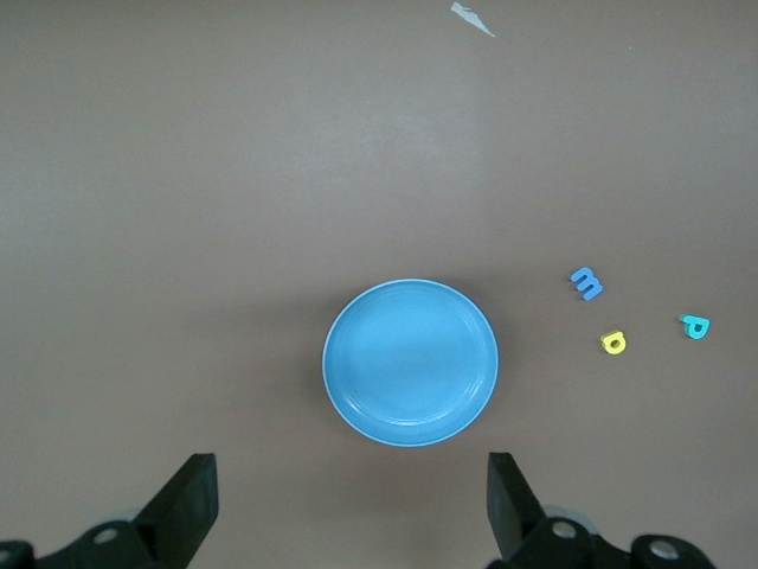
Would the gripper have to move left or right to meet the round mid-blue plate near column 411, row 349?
Right, as far as I can tell.

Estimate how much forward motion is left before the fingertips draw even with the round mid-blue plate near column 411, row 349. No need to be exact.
Around 37 centimetres to go.

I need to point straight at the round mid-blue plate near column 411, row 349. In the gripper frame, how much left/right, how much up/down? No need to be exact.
You'd move 4 centimetres to the right and 4 centimetres down.

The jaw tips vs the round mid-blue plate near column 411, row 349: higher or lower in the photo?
In the photo, the jaw tips appear lower than the round mid-blue plate near column 411, row 349.

